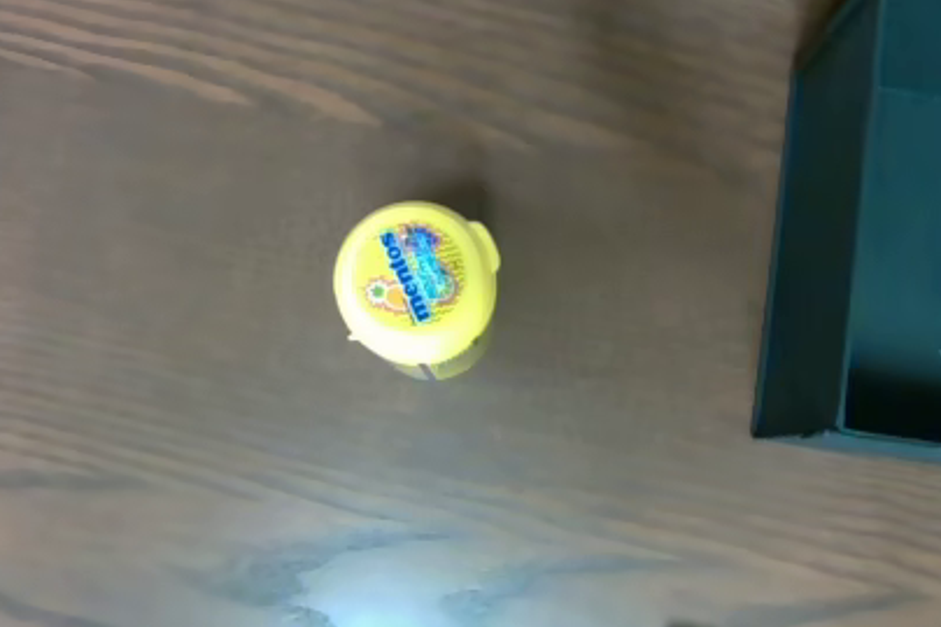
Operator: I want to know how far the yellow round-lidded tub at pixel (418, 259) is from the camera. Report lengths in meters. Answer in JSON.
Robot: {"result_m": 0.257}
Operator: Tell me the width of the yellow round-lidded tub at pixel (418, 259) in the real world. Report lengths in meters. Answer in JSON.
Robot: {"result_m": 0.055}
